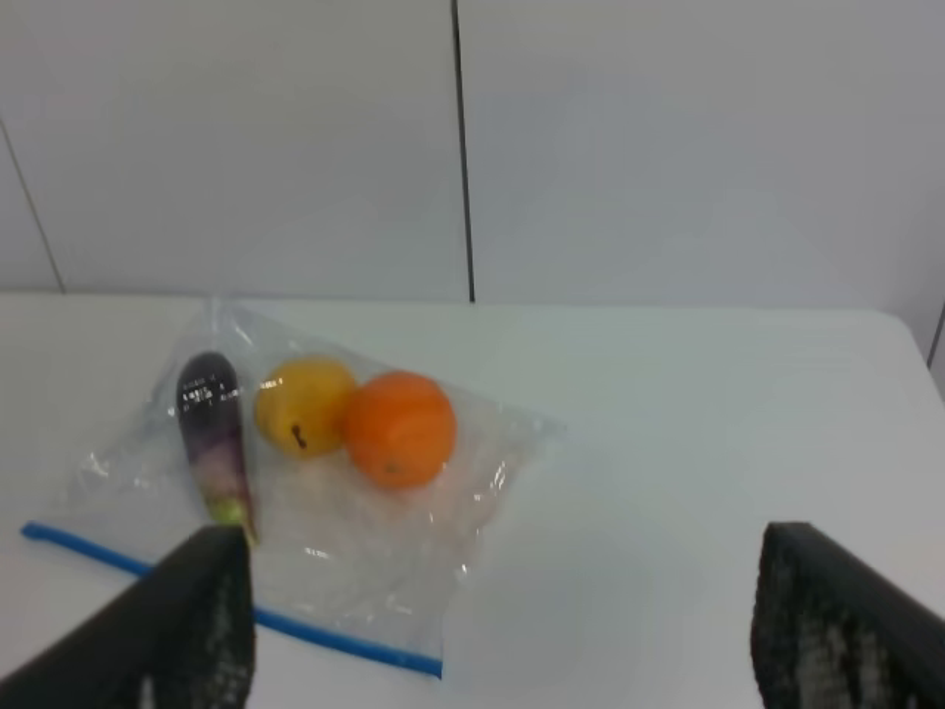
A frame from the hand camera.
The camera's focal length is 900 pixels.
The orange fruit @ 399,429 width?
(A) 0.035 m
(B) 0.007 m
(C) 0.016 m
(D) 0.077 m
(D)
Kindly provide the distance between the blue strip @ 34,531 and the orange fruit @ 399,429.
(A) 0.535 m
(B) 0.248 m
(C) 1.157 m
(B)
